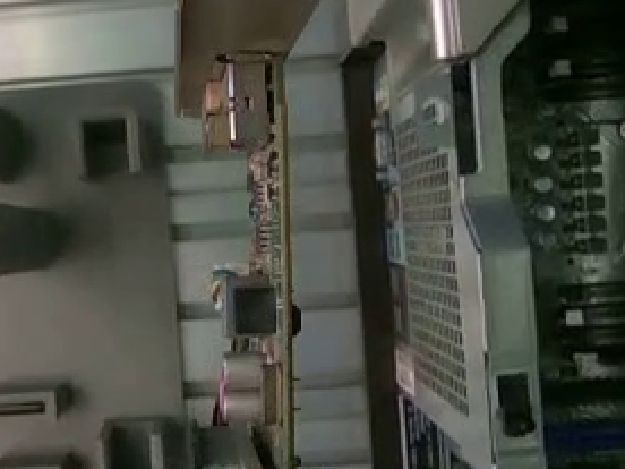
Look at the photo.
Q: In this picture, how far from the camera is the case wall at (444, 202)?
A: 0.322 m or so.
Q: In this picture, how far from the camera is the point at (75, 62)?
A: 0.443 m or so.
Q: In this picture, how far from the camera is the point at (3, 116)?
A: 0.417 m or so.
Q: In this picture, how far from the camera is the point at (558, 1)?
A: 0.441 m or so.
Q: In this picture, how far from the camera is the point at (388, 406)?
A: 0.440 m or so.
Q: In this picture, how far from the camera is the point at (146, 168)?
A: 0.441 m or so.
Q: Distance between the point at (388, 406) and the point at (146, 168) please
A: About 0.166 m apart.
Q: please estimate depth for the point at (610, 166)
A: Maybe 0.447 m.
